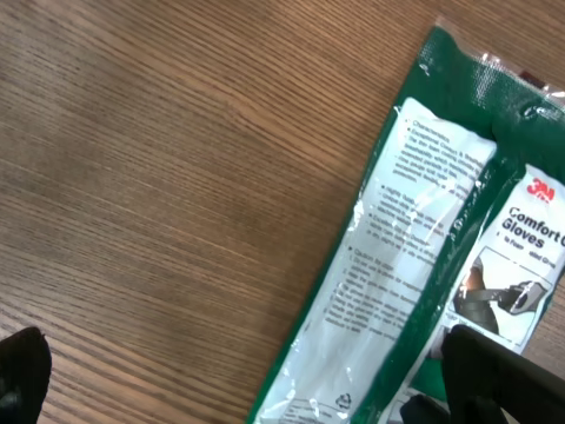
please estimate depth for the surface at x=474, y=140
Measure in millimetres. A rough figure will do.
Roughly 208 mm.
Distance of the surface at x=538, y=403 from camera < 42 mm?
No.
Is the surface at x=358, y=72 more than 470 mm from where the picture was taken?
No.
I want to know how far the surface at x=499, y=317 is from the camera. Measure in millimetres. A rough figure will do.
Roughly 229 mm.
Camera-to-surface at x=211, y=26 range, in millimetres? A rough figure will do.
Roughly 179 mm.
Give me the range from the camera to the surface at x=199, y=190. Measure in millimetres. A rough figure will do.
Roughly 184 mm.
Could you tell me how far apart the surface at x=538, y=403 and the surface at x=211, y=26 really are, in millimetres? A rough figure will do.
Roughly 181 mm.
